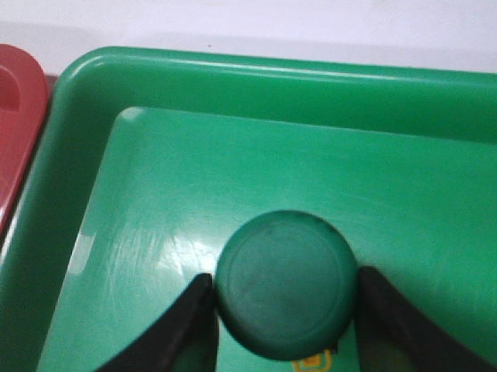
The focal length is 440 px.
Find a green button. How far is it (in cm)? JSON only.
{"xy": [286, 274], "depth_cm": 11.4}
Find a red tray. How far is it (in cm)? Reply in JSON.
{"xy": [22, 79], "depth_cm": 20.9}
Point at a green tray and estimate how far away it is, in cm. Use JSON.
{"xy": [436, 168], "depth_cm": 19.9}
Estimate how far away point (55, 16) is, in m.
0.262
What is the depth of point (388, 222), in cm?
19.6
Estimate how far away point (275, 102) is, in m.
0.206
